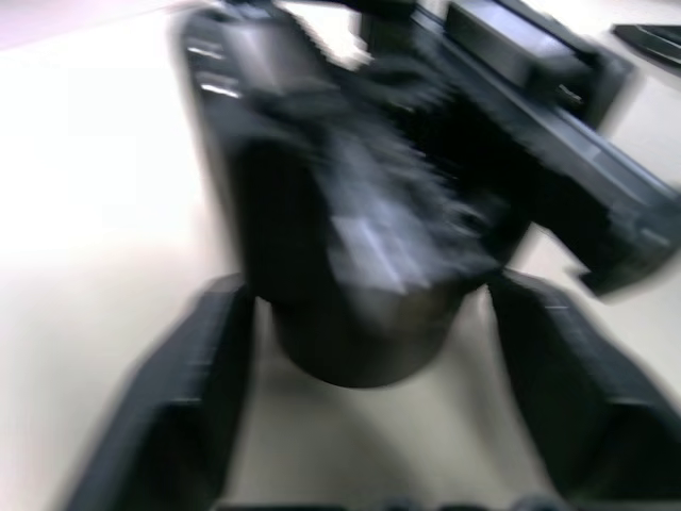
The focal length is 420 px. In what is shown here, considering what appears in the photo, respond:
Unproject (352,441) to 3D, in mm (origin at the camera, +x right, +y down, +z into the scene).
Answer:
(3, 39, 88)

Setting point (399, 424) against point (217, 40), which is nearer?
point (217, 40)

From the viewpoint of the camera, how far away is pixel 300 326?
77 mm

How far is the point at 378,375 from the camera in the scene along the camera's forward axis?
0.291 ft

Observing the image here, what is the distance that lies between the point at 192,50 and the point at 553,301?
0.234 feet

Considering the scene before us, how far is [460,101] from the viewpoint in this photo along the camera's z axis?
0.07 metres

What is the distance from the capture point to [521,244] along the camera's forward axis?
0.07 metres

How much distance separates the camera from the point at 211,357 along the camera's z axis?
0.207 feet

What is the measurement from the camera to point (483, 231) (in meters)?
0.07

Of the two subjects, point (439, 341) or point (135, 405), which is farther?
point (439, 341)

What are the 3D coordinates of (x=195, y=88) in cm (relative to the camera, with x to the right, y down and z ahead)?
(-2.1, -2.4, 6.1)

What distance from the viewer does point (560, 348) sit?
0.07 m

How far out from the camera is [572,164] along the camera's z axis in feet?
0.19

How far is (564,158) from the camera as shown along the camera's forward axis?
0.189 ft

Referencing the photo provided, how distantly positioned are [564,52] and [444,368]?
0.225 feet

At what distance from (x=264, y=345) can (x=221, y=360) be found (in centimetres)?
2.7

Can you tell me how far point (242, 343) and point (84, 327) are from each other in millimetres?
48

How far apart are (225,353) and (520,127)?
0.187ft

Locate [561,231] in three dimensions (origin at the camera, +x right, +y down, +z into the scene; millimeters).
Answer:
(32, -3, 61)

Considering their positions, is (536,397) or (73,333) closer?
(536,397)
